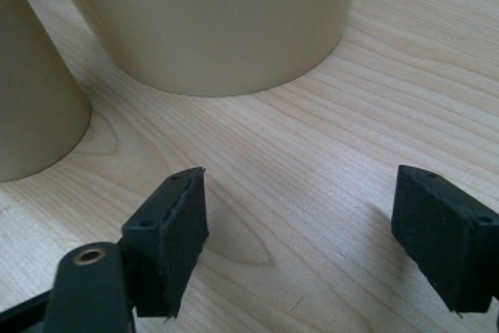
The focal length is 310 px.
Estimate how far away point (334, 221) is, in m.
0.108
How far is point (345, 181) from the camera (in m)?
0.116
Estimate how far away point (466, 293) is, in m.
0.065
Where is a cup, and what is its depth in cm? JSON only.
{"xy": [206, 46], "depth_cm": 11.4}
